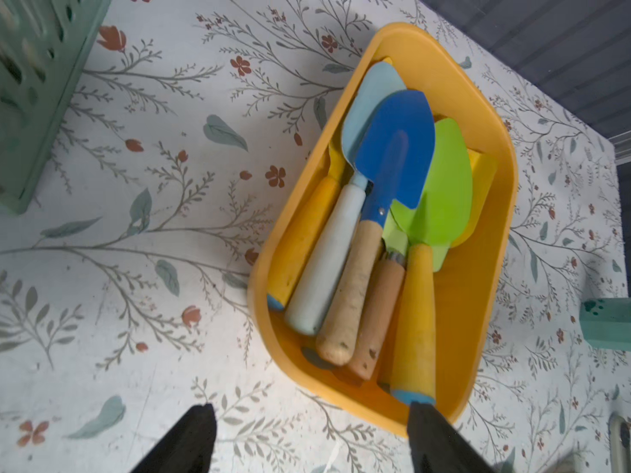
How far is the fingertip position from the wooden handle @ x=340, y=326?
75 mm

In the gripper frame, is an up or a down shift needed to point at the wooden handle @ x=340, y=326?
down

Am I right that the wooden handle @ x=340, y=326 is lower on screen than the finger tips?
no

